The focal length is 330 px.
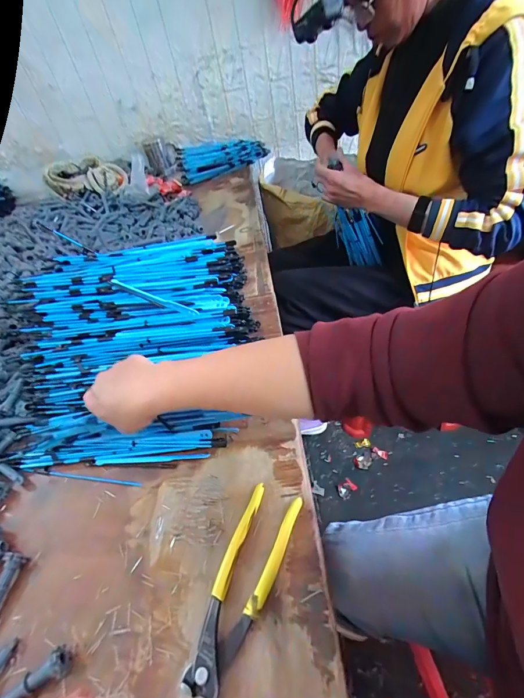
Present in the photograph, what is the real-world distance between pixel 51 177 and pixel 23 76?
51.8cm

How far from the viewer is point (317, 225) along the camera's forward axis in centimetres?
111.2

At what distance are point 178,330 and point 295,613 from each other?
0.322 m

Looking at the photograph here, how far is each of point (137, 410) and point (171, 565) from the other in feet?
0.505

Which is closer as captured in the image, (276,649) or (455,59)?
(276,649)

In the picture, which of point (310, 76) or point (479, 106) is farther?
point (310, 76)

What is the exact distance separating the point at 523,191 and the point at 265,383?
53.7cm

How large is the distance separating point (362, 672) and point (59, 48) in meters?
2.112

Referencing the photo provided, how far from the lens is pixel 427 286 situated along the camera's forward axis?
75.1cm

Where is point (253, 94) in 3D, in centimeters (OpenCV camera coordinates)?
(-3.4, -103.0, 134.1)

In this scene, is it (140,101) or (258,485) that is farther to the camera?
(140,101)

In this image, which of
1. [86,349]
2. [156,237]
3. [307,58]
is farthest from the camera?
[307,58]

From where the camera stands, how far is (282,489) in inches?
14.00

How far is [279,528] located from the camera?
0.329m

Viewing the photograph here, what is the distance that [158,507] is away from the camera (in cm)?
36.6

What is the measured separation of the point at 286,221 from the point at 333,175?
475 mm

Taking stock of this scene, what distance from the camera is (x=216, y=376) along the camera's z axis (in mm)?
313

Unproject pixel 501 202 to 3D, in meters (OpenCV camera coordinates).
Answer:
(0.383, -0.233, 0.529)

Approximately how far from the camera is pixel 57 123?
129.0 cm

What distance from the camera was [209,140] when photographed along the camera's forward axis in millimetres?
1352

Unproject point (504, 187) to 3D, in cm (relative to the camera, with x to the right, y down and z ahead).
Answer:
(39.0, -26.0, 53.3)

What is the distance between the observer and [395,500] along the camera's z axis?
1067 millimetres

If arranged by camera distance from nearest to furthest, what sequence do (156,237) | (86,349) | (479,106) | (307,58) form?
(86,349) → (479,106) → (156,237) → (307,58)
